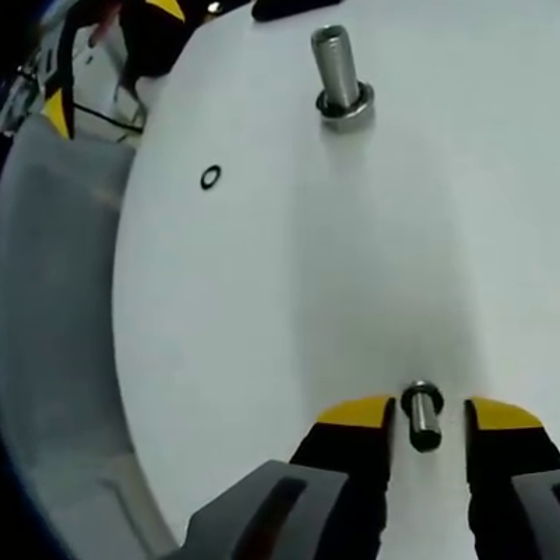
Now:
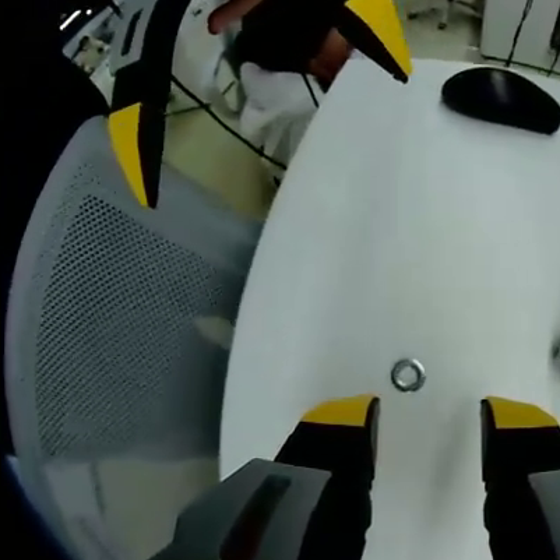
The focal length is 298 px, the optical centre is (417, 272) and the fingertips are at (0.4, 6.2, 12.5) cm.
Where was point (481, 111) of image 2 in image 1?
[282, 11]
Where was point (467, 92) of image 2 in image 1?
[272, 4]
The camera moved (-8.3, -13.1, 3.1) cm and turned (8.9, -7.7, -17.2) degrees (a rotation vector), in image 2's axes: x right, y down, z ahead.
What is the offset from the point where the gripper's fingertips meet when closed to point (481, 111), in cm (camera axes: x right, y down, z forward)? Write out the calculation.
Same point in image 1: (282, 11)
Lens distortion: too large to triangulate
Depth ~ 22.0 cm
Right of the camera ~ 5.4 cm
Down from the camera ~ -13.6 cm
From the fingertips = (right, down, depth) - fingertips = (5.4, -13.6, 22.0) - (0.4, 6.2, 12.5) = (5.0, -19.8, 9.5) cm
Between the fingers? no
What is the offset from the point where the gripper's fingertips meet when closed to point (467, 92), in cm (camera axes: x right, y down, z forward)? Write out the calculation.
Same point in image 1: (272, 4)
Lens distortion: too large to triangulate
Depth ~ 21.6 cm
Right of the camera ~ 4.2 cm
Down from the camera ~ -15.2 cm
From the fingertips = (right, down, depth) - fingertips = (4.2, -15.2, 21.6) - (0.4, 6.2, 12.5) = (3.8, -21.4, 9.1) cm
Between the fingers? no
